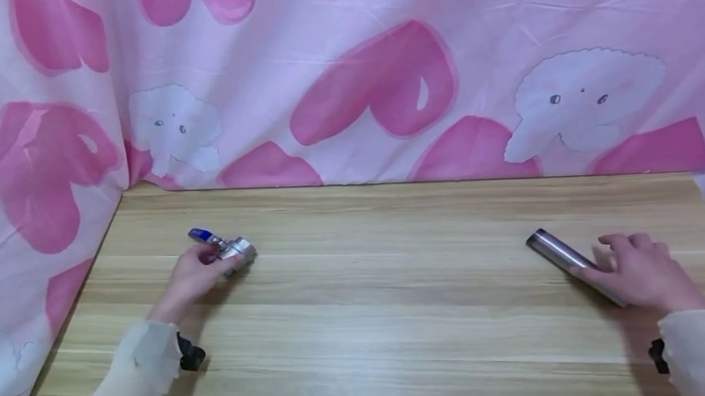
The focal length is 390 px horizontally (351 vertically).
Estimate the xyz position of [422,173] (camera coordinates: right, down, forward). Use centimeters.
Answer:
(11.7, -4.5, 67.5)

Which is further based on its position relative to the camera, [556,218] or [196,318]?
[556,218]

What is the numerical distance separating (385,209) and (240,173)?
25.8 cm

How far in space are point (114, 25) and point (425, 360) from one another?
2.050 feet

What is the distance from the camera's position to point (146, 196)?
2.290 ft

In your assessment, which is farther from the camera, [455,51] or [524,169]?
[524,169]

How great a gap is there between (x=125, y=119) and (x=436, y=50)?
477mm

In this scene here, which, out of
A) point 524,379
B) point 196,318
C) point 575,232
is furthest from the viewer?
point 575,232

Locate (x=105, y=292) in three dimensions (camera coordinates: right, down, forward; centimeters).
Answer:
(-38.8, 16.5, 57.3)

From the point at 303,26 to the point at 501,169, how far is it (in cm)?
39.9

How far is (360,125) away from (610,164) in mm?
415

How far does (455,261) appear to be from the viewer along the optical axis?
1.939 feet

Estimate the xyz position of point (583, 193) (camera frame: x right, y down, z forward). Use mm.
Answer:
(375, -5, 666)

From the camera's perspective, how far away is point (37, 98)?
470 millimetres

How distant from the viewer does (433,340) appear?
0.523 metres

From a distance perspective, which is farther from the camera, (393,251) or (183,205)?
(183,205)

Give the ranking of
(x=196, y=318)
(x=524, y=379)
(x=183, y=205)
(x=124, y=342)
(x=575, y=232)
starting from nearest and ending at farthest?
(x=124, y=342) → (x=524, y=379) → (x=196, y=318) → (x=575, y=232) → (x=183, y=205)

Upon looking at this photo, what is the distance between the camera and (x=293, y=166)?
2.170 ft

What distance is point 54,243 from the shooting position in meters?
0.527

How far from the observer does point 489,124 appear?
24.10 inches

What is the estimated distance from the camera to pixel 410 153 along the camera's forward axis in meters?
0.653

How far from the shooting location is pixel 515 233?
0.618 m

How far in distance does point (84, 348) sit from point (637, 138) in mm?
887
